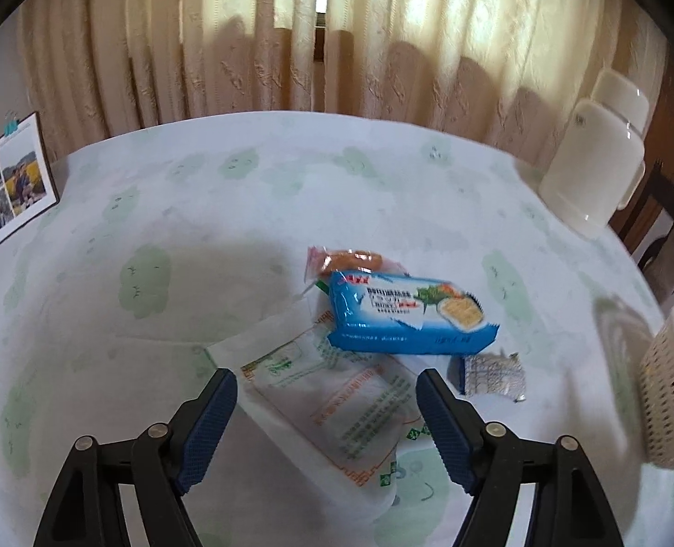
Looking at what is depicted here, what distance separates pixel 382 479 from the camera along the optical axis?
90mm

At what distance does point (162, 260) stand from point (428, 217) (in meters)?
0.221

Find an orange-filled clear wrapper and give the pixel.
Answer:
(350, 260)

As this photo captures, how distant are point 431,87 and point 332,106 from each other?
292 mm

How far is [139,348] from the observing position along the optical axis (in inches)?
5.27

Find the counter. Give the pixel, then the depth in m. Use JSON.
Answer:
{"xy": [153, 224], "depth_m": 0.205}

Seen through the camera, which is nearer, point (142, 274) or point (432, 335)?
point (432, 335)

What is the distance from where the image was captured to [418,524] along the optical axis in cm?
9.0

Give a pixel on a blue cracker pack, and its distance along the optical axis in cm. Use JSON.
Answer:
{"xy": [409, 317], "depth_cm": 13.4}

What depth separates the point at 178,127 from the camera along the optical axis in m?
0.286

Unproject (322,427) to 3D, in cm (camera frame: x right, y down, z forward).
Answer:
(-0.6, 6.2, 10.2)

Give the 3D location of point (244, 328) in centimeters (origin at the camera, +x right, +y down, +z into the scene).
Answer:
(-5.2, 3.1, 15.3)

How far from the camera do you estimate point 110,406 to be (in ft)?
0.352

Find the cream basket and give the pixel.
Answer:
(670, 390)

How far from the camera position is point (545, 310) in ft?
0.610

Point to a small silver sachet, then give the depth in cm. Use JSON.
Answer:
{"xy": [492, 376], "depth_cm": 13.5}

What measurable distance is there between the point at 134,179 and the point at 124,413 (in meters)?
0.267

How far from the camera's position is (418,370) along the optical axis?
136 mm

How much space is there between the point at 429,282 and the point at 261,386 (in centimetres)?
11.1

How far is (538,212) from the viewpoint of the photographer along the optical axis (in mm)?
294

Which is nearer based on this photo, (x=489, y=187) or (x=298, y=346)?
(x=298, y=346)

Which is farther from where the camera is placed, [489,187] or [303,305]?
[489,187]

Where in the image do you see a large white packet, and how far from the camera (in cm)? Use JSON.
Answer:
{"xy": [342, 398], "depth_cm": 11.1}
